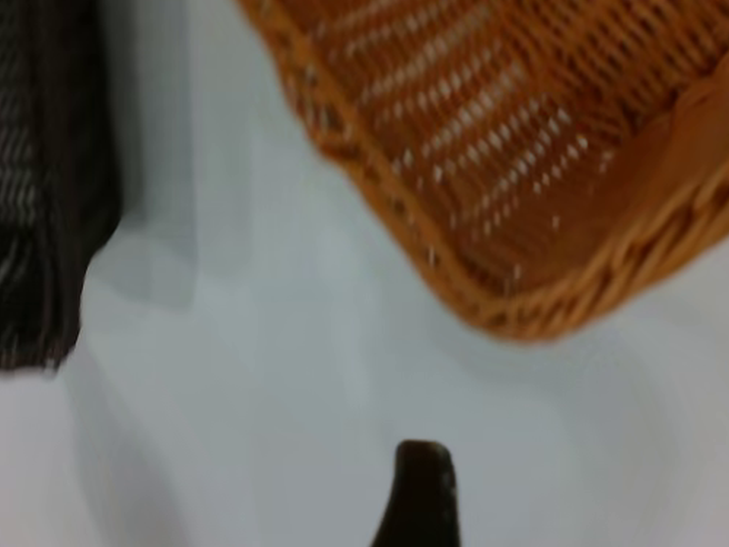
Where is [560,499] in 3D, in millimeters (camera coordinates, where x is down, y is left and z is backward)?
(100, -86, -397)

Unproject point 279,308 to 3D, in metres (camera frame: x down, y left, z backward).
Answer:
(0.019, 0.046, -0.477)

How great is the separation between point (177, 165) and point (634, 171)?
282 millimetres

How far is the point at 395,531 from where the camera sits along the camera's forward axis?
0.325ft

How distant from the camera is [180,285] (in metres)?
0.527

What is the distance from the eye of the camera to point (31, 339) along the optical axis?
1.437 feet

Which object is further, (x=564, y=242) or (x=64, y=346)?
(x=64, y=346)

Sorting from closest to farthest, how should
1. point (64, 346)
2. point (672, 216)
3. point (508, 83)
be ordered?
point (672, 216) → point (508, 83) → point (64, 346)

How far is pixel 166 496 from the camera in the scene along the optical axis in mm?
618

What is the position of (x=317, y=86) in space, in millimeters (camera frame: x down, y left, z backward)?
(-62, 16, -293)

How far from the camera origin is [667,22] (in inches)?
11.68

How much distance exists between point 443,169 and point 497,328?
58mm

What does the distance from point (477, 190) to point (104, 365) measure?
1.305 ft

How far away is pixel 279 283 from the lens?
1.545ft

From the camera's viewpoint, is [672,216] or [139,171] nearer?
[672,216]

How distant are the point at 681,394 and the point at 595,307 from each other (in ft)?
0.363

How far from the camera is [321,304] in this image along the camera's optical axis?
0.455m

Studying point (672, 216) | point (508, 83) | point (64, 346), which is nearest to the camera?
point (672, 216)

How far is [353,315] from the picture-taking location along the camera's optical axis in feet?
1.451

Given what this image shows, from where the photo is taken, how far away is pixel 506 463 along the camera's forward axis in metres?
0.410

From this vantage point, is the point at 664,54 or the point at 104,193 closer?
the point at 664,54

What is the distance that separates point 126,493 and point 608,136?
476mm

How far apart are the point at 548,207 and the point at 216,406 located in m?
0.307
